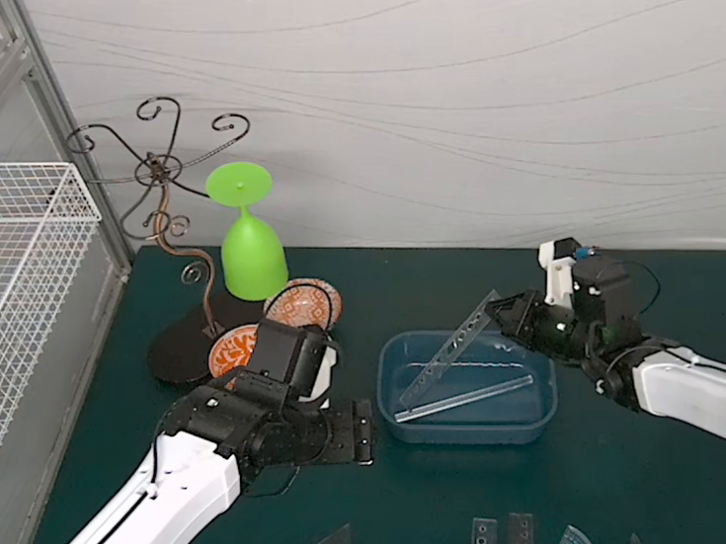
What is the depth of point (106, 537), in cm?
47.6
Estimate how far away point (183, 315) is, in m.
1.12
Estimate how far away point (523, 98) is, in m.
1.04
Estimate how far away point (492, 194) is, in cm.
118.9
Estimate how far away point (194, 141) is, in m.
0.91
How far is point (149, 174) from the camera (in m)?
0.89
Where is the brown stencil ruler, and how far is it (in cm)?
(522, 525), 92.5 cm
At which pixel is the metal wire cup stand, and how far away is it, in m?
(181, 349), 1.074 m
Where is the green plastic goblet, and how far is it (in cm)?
(254, 268), 92.1 cm
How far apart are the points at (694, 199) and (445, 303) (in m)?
0.46
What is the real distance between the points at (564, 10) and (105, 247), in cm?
82.7
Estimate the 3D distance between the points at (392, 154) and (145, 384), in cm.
51.1
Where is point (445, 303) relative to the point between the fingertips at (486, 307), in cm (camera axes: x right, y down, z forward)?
-5.3, -0.9, 16.8
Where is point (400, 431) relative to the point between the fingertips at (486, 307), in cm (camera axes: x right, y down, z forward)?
-11.6, 17.1, 3.2
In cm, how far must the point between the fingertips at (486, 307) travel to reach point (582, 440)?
24.0
